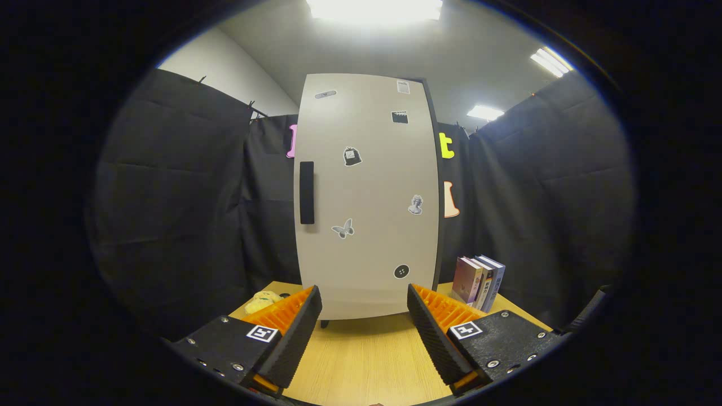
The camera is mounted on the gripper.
**Question:** Work out how far the surface at [279, 168] is from the surface at [263, 313]. I need it in millimetres. No need to be exact.
**Answer:** 1004

**Question:** If I drew a straight line from the surface at [429, 194] to the surface at [322, 228], how long would it be? I need it in millimetres. No need to be exact.
**Answer:** 209

**Question:** the depth at the surface at [279, 168]? I need it in millimetres. No need to be exact.
**Answer:** 928

**Question:** Tell me the distance from the viewpoint to the surface at [382, 171]. I need it in millimetres. No need to be exact.
**Answer:** 316

**Question:** Work out how far the surface at [429, 194] is from the camera's viewpoint. I need it in millimetres. No need to be exact.
**Answer:** 332

**Question:** For my depth test, please say which of the surface at [333, 206] and the surface at [263, 313] is the farther object.
**Answer:** surface at [333, 206]

**Question:** Depth of the surface at [392, 129] from the viewer? I need it in millimetres. No need to be exact.
**Answer:** 317

